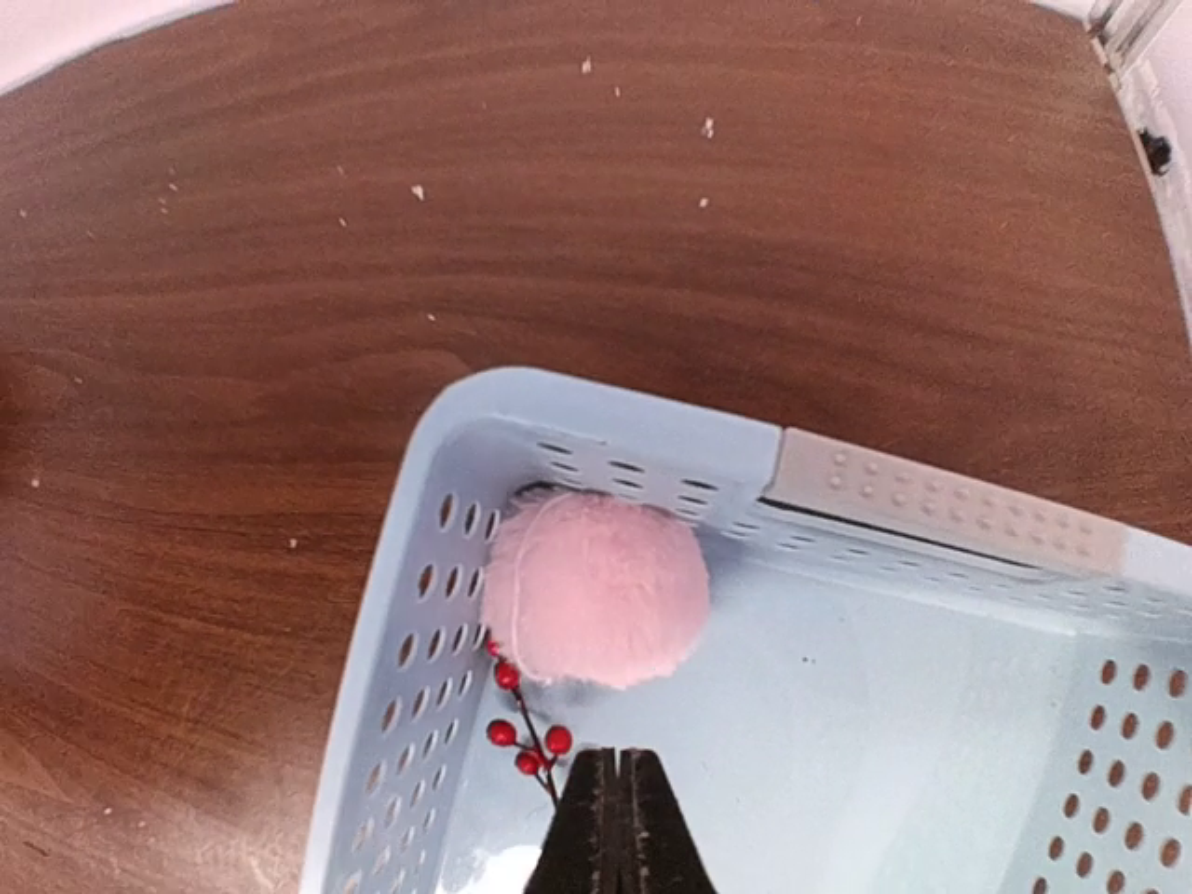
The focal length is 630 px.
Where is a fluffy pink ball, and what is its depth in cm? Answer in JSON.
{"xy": [596, 587], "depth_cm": 14.1}
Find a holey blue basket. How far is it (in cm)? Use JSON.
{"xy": [932, 500], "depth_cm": 10.4}
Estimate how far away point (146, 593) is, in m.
0.195
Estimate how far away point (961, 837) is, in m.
0.157
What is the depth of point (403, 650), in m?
0.120
